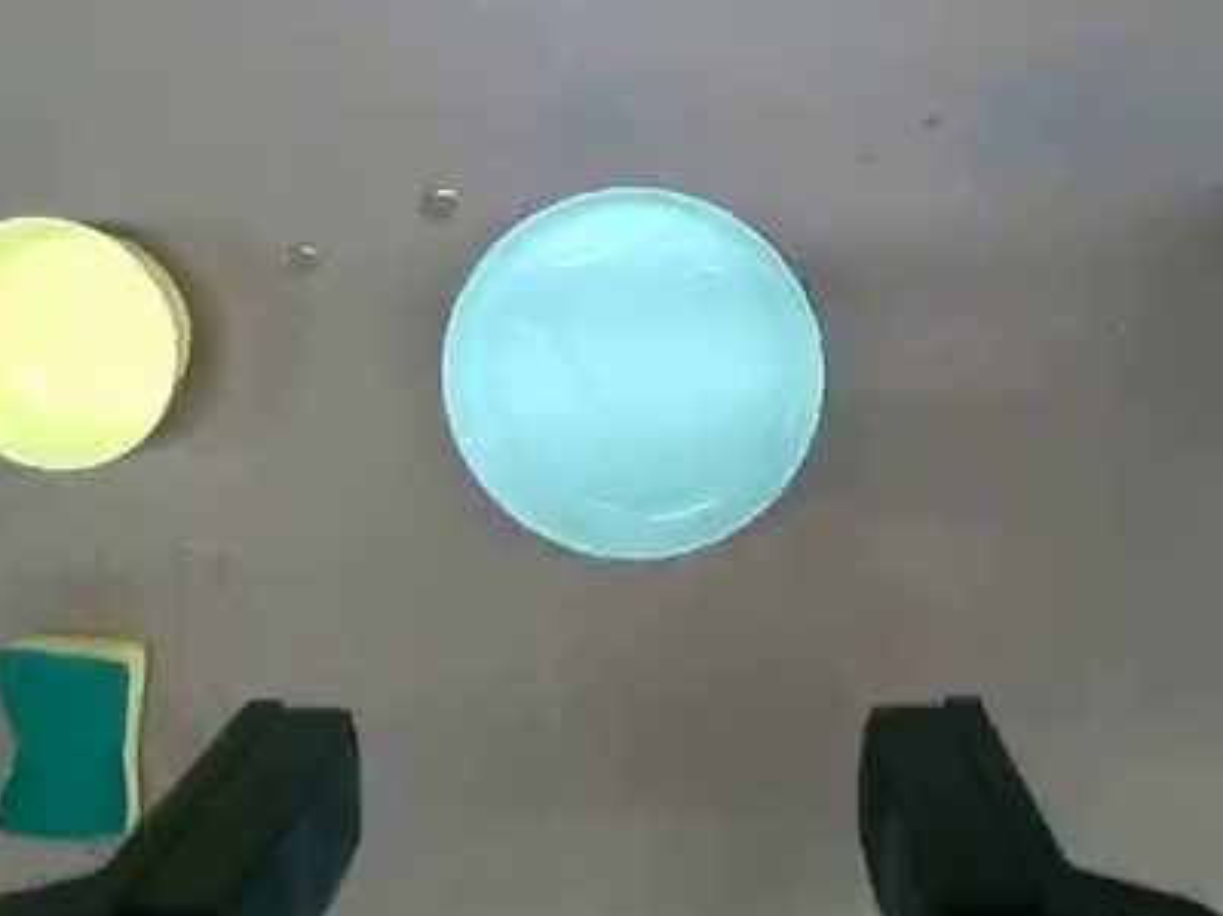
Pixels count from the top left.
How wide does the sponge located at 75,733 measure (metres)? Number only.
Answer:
0.07
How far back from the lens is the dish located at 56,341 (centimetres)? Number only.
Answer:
58
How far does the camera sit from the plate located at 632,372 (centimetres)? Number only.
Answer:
59
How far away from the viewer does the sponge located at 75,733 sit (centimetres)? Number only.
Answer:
62
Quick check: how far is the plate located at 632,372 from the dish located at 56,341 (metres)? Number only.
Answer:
0.29
